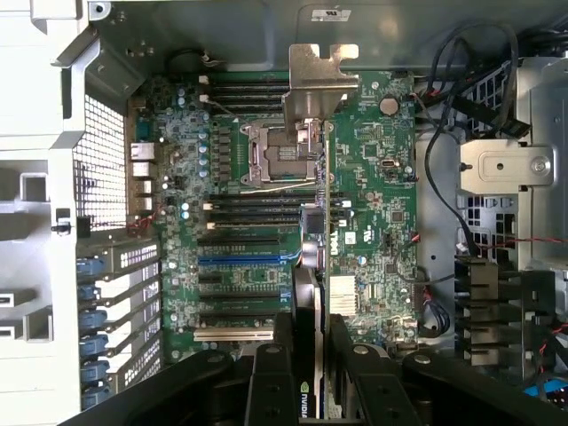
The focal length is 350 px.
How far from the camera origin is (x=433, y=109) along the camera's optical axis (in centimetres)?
39.8

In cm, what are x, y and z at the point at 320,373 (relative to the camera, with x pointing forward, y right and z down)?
(14.5, 1.5, 6.5)

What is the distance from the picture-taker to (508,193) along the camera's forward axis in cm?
30.9

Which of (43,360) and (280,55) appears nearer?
(280,55)

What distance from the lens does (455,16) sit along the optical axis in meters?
0.280

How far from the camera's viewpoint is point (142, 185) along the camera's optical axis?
14.43 inches

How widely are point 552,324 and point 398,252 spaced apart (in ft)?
0.483

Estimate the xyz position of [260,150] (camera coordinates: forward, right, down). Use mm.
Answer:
(380, -26, -72)

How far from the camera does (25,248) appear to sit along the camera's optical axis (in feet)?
1.309

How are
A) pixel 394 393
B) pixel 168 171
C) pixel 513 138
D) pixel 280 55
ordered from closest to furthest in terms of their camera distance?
pixel 394 393 < pixel 513 138 < pixel 280 55 < pixel 168 171

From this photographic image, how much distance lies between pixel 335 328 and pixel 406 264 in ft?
0.909

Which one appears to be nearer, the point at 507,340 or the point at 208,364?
the point at 208,364

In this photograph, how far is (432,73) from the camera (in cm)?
33.7

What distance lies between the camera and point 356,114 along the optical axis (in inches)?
15.15

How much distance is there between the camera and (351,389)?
0.308ft

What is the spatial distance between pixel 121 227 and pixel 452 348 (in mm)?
375

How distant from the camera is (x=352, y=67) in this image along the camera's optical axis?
0.380 meters

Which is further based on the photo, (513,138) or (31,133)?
(31,133)

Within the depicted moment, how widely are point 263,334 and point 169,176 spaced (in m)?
0.199

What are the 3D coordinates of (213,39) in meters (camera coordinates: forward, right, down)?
(0.318, -0.065, -0.162)

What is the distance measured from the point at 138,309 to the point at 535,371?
36.3 centimetres

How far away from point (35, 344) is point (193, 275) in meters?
0.209

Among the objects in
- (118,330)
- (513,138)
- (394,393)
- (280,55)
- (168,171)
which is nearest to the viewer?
(394,393)
